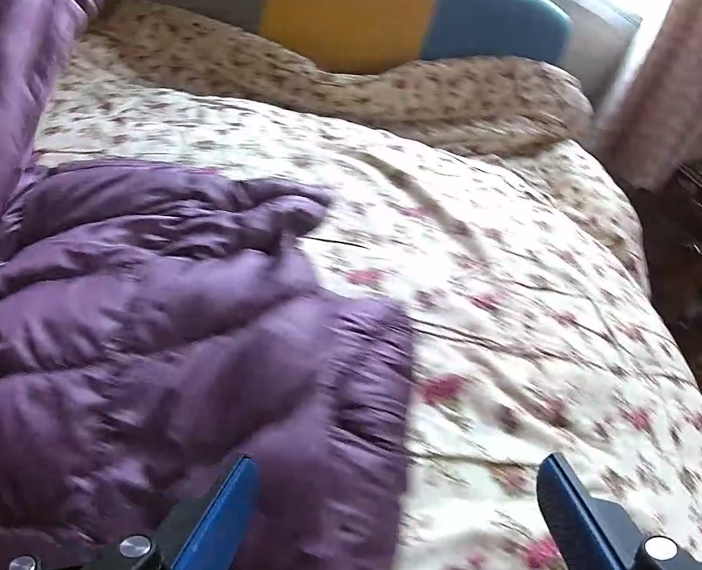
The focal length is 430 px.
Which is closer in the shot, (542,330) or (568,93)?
(542,330)

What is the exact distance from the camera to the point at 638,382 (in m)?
0.326

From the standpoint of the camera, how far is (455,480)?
0.707ft

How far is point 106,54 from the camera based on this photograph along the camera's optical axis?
29.15 inches

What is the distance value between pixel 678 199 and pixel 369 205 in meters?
1.461

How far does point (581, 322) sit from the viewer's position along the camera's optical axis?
0.366m

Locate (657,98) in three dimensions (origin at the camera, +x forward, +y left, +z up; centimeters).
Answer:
(102.5, -92.7, 63.7)

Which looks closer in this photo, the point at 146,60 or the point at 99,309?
the point at 99,309

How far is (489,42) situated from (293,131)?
2.153ft

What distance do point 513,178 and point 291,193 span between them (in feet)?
1.933

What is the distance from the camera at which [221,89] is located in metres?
0.906

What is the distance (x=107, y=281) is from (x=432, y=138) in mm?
916

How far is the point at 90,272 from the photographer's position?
0.188m

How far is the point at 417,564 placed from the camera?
6.87 inches

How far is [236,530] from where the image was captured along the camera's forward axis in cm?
9.2

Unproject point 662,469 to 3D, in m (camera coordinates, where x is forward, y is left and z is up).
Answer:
(0.256, -0.247, -0.140)

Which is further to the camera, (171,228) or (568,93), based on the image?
(568,93)

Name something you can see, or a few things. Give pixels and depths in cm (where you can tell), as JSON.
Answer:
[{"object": "floral bed", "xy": [536, 316], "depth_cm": 35.2}, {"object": "purple puffer jacket", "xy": [127, 365]}, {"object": "floral pillow", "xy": [395, 83], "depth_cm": 91.9}]
